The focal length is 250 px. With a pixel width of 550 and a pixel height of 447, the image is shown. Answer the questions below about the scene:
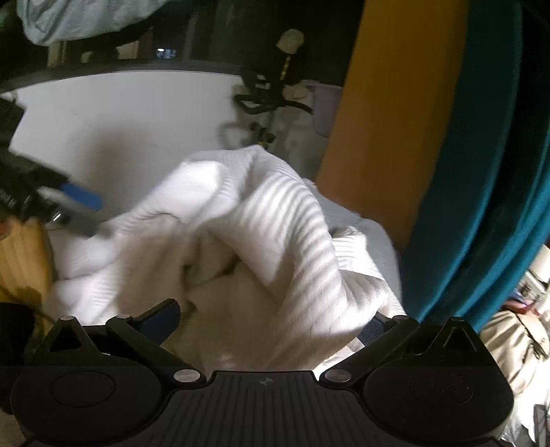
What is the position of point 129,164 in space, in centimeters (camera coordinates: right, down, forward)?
(-80.7, -45.0, 136.3)

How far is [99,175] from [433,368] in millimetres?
1670

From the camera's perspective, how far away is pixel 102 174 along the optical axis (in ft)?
4.27

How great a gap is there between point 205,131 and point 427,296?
1485mm

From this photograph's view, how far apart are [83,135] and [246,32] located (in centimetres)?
116.7

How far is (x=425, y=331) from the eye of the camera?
0.08m

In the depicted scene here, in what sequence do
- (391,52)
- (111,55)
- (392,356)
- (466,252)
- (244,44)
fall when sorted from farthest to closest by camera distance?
(244,44)
(111,55)
(391,52)
(466,252)
(392,356)

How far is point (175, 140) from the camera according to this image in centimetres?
141.9

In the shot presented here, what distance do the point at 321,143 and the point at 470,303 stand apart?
1.22 meters

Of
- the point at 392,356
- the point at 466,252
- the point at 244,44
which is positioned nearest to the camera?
the point at 392,356

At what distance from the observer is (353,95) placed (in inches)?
17.36

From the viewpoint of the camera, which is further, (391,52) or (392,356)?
(391,52)

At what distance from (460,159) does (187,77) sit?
143.9cm

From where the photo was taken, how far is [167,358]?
0.07 m

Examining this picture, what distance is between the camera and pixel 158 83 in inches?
45.90

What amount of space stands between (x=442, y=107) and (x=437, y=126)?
34mm

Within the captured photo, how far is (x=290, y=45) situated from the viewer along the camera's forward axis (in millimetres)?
1263

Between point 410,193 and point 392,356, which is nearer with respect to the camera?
point 392,356

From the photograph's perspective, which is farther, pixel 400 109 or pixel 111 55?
pixel 111 55

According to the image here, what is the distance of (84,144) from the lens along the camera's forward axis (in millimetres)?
1146

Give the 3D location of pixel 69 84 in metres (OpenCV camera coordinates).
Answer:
(-1.042, -0.833, 0.896)

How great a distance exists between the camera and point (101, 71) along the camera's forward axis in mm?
989

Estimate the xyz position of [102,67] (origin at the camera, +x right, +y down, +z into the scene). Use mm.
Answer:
(-886, -952, 981)
